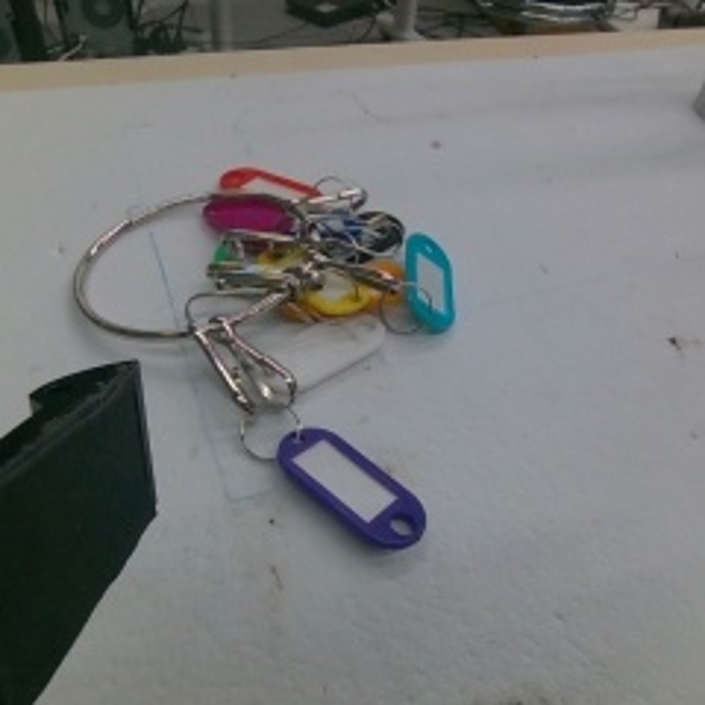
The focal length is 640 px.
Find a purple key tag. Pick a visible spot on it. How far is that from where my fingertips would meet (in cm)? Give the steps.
Where the fingertips would meet: pixel (445, 394), depth: about 11.4 cm
Purple key tag: pixel (380, 509), depth: about 17.6 cm
Ahead = object depth - fingertip depth = 17.6 - 11.4 = 6.2 cm
Right of the fingertips: about -1.2 cm
Down from the fingertips: about 3.6 cm
Straight-line distance = sqrt(ahead^2 + right^2 + down^2) = sqrt(6.2^2 + (-1.2)^2 + 3.6^2) = 7.3 cm
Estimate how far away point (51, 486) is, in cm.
6.4
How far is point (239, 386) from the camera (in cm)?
19.3
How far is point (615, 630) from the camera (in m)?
0.16
